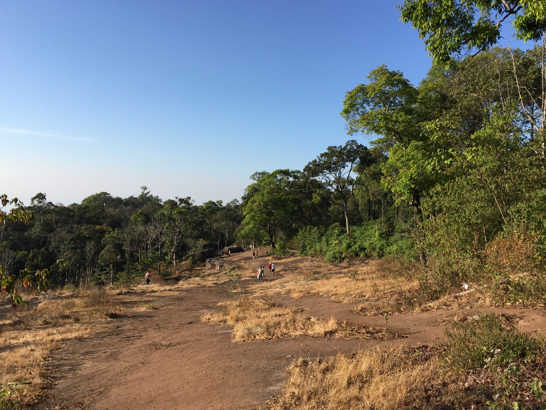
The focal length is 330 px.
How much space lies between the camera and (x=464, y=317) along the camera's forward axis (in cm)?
863

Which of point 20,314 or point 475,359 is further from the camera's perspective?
point 20,314

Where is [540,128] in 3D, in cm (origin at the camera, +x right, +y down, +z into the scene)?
(936, -269, 1190)

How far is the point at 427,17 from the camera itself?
6229mm

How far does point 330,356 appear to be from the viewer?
7345 mm

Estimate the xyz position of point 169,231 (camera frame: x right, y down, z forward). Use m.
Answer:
(-12.66, 3.24, 39.95)

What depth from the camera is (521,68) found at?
17.3m

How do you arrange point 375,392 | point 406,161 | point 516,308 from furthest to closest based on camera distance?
point 406,161
point 516,308
point 375,392

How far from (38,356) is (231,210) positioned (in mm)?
57338

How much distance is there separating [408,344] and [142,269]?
29.4 meters

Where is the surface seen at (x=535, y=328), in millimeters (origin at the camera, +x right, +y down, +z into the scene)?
(5266, 2483, 6768)

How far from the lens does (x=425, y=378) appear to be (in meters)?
5.24

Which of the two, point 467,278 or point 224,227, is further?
point 224,227

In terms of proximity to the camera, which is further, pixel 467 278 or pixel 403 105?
pixel 403 105

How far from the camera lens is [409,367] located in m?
5.81

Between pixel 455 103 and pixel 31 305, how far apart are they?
92.6ft

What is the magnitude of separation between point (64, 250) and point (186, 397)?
38658mm

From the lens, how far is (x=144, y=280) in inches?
1178

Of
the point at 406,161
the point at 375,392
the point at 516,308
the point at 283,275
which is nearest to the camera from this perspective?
the point at 375,392

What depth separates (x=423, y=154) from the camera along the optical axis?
15.3 m

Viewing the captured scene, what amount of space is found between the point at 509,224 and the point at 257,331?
24.8ft

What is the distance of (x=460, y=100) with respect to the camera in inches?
720

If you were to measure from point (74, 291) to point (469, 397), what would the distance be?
27.0m
